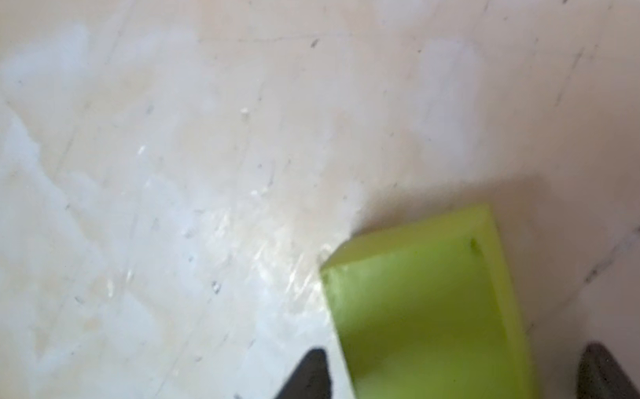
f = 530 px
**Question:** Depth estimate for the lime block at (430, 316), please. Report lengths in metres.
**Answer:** Roughly 0.092 m.

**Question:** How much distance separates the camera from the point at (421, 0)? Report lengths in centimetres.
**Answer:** The point at (421, 0) sits about 9.3 cm away.

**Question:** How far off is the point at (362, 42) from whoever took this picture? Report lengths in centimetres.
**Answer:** Estimated at 9.9 cm.

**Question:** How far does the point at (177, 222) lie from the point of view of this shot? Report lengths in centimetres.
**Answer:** It's about 12.5 cm away.

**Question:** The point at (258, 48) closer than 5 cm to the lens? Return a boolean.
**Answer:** false

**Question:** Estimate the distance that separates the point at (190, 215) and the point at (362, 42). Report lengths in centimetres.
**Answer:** Estimated: 5.1 cm.

